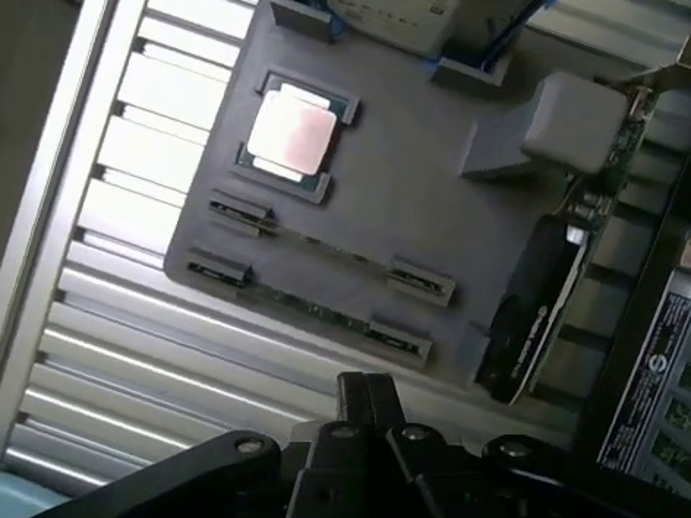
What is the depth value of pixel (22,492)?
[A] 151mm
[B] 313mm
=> [B] 313mm
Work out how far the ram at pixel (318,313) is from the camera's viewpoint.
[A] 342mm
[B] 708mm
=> [A] 342mm
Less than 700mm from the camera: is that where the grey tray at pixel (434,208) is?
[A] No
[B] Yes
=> [B] Yes
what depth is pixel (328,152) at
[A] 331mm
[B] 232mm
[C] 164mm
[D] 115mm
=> [A] 331mm
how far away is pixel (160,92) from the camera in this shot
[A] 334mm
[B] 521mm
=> [A] 334mm
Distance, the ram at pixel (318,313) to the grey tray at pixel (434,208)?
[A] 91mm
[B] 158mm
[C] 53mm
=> [A] 91mm
